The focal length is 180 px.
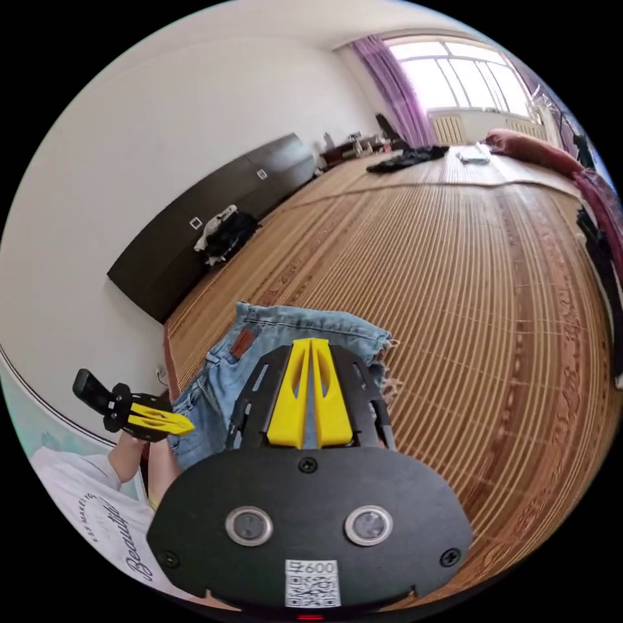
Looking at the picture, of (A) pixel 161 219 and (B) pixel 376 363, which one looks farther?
(A) pixel 161 219

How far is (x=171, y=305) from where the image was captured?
1204mm

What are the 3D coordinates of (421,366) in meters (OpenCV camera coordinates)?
(0.158, 0.070, 0.227)

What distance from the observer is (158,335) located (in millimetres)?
1201

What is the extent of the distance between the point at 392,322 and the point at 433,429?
180 millimetres

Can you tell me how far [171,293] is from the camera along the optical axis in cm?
118.8

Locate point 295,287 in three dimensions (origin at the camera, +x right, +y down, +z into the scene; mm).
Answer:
(-44, -83, 493)

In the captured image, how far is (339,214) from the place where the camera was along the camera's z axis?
647mm

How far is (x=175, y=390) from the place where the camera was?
505 mm

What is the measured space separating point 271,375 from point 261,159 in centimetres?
207.9

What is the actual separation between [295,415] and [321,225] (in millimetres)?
718

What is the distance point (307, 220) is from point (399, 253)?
537 millimetres

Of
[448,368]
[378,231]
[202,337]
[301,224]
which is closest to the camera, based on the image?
[448,368]

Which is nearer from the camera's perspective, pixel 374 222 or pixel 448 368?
pixel 448 368

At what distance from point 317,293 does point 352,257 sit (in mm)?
133

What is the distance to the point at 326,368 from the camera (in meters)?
0.091

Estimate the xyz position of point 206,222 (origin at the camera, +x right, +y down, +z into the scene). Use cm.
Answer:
(-86.9, -78.3, 123.1)

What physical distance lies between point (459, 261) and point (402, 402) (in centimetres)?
28.9

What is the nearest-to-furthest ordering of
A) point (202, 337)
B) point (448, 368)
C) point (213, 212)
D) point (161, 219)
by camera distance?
point (448, 368), point (202, 337), point (161, 219), point (213, 212)

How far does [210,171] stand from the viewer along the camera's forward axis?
1.115 meters

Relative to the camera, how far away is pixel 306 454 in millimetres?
46

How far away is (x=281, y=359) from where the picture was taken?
0.311ft

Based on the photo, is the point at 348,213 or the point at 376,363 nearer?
the point at 376,363
